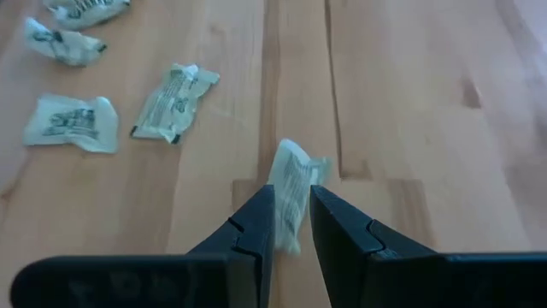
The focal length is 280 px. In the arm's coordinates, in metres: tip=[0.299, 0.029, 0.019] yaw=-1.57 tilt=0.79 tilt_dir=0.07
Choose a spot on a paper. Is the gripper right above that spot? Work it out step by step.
Paper: pixel (167, 112)
Where the gripper would land: (297, 216)
Gap right in the image ≈ -0.073 m
Gap up in the image ≈ 0.059 m
Image right, in the arm's axes = (cos(yaw), sin(yaw)) = (cos(-1.57), sin(-1.57)) = (0.001, -1.000)
Image up, in the arm's axes = (-sin(yaw), cos(yaw)) = (1.000, 0.001)
Move = gap right × image right + gap up × image up = -0.073 × (0.001, -1.000) + 0.059 × (1.000, 0.001) = (0.059, 0.073) m
New position = tip + move = (0.299, 0.029) + (0.059, 0.073) = (0.358, 0.102) m
Distance to move = √(0.059² + 0.073²) = 0.094 m
Lined up (within 0.02 m)? 0.094 ≥ 0.02, so no
